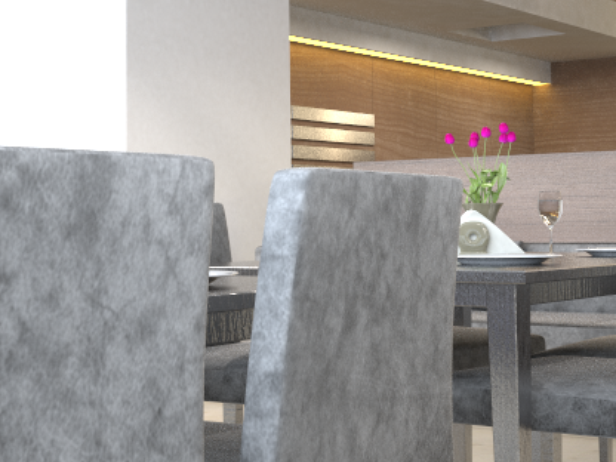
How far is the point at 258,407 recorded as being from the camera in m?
1.23

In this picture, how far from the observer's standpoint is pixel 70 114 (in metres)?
5.96

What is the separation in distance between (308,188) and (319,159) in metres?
8.04

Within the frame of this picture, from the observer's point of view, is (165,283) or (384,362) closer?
(165,283)

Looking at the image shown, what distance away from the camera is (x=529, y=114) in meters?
12.1

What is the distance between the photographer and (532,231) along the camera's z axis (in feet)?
19.0

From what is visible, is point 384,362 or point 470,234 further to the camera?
point 470,234

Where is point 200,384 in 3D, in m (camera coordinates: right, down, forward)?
(-0.08, 0.12, 1.03)

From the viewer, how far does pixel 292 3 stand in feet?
28.2

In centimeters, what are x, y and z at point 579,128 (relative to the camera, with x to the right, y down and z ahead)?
(245, -94, 1190)

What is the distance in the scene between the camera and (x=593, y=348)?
104 inches

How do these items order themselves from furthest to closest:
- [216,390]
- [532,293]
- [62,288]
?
[216,390]
[532,293]
[62,288]

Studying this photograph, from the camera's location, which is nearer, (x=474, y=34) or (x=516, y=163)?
(x=516, y=163)

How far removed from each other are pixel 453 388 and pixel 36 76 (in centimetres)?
429

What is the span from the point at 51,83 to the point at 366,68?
415 cm

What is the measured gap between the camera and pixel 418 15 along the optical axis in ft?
30.2

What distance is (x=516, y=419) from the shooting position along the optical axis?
80.2 inches

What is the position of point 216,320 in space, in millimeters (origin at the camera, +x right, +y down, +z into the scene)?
(-101, 98, 1469)

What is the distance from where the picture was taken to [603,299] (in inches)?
212

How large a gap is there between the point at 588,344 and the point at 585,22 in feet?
25.1

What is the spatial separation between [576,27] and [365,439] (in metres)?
8.91

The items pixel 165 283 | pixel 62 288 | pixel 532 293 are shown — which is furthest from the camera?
pixel 532 293

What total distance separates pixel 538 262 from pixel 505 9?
6934 mm
